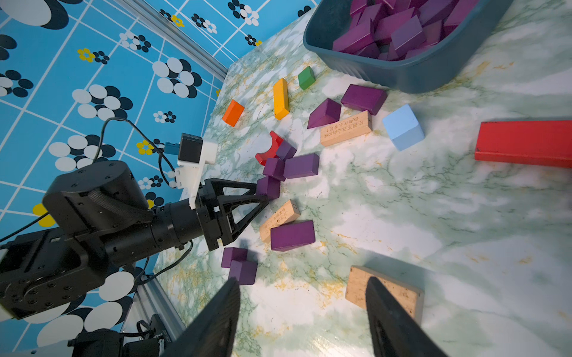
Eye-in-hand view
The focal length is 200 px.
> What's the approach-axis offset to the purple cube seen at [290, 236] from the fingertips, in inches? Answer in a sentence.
Moving straight along its axis, the tool tip reaches the level of the purple cube seen at [290, 236] after 5.8 inches.
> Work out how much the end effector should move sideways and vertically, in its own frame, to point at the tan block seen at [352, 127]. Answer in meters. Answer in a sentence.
It's 0.072 meters right and 0.022 meters up in the gripper's frame.
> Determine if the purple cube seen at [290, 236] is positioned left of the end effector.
Yes
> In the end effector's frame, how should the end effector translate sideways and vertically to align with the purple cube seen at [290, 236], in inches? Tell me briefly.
Shift 0.4 inches left and 4.1 inches down.
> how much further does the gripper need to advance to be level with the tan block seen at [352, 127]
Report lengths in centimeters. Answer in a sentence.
In the pointing direction, the distance still to close between the jaws and the tan block seen at [352, 127] is 20.3 centimeters.
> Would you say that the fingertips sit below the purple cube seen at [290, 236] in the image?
Yes.
